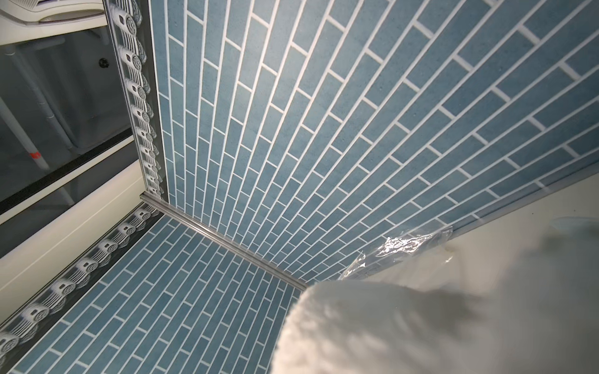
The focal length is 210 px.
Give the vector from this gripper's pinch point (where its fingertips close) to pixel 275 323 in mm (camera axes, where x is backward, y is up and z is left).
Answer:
(-814, -480, 113)

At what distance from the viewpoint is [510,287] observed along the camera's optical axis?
1.208 feet

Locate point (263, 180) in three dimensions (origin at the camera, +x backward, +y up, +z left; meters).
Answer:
(-0.647, 0.032, 0.114)

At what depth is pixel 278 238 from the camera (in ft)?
2.752

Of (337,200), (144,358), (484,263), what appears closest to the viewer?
(484,263)

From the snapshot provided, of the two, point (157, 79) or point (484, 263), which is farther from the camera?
point (157, 79)

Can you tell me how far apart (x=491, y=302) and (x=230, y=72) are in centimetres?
65.8

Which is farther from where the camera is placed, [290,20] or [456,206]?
[456,206]

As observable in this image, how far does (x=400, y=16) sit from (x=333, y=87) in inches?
5.50

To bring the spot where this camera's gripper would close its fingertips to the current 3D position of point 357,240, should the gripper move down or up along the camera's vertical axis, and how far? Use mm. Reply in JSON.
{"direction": "down", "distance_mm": 99}

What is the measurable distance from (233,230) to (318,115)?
0.642 metres

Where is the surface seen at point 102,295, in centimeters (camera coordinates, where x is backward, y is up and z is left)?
(-71.5, -32.9, 67.9)

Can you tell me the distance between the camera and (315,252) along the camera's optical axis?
0.822 m

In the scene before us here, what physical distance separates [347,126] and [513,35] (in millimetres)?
261

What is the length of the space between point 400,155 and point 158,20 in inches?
22.44

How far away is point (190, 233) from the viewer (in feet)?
3.079

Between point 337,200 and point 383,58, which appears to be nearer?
point 383,58

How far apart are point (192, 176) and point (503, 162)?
0.846 m

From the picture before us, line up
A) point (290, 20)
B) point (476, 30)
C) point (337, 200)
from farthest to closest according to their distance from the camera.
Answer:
point (337, 200)
point (290, 20)
point (476, 30)

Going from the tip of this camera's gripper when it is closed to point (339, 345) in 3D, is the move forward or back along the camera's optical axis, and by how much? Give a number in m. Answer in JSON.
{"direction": "back", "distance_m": 0.035}

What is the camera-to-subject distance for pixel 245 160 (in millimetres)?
613

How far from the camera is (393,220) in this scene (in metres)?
0.587

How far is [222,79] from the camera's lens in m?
0.470

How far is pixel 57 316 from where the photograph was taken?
0.650 m

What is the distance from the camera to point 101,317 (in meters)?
0.690

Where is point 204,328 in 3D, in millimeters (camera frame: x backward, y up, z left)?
(-796, -484, 365)

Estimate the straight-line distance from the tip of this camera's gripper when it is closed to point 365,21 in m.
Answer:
0.400
